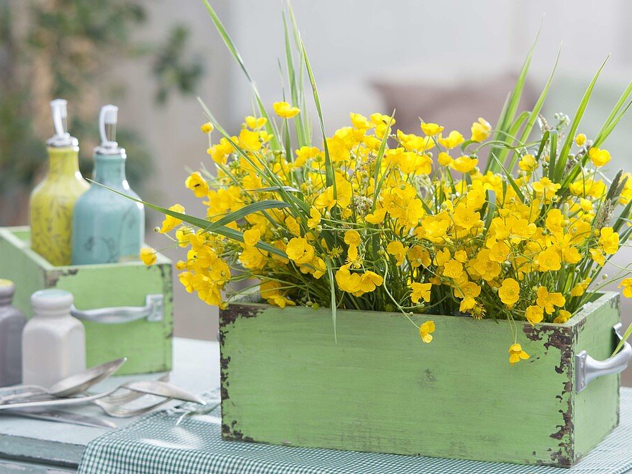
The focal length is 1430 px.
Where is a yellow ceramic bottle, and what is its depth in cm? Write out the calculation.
Pixel: (56, 193)
Edge pixels: (51, 263), (64, 100)
Size in the image = sqrt((64 - 51)^2 + (263 - 100)^2) = 164 px
Physical size: about 17.8 cm
Depth = focal length * physical size / size in the image = 1430 * 17.8 / 164 = 155.2 cm
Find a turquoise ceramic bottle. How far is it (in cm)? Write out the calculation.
Pixel: (106, 207)
Edge pixels: (105, 262), (111, 106)
Size in the image = sqrt((111 - 105)^2 + (262 - 106)^2) = 156 px
Physical size: about 16.5 cm
Depth = focal length * physical size / size in the image = 1430 * 16.5 / 156 = 151.2 cm
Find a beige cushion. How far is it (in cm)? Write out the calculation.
Pixel: (449, 102)
Edge pixels: (385, 104), (534, 98)
Size in the image = sqrt((534 - 385)^2 + (104 - 98)^2) = 149 px
Physical size: about 32.5 cm
Depth = focal length * physical size / size in the image = 1430 * 32.5 / 149 = 311.9 cm
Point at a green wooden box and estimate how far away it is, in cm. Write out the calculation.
Pixel: (419, 383)
Edge pixels: (223, 374), (618, 392)
Size in the image = sqrt((618 - 223)^2 + (392 - 374)^2) = 395 px
Physical size: about 34.3 cm
Depth = focal length * physical size / size in the image = 1430 * 34.3 / 395 = 124.2 cm
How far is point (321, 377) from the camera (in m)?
1.26
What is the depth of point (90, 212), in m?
1.51
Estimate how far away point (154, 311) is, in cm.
152.7
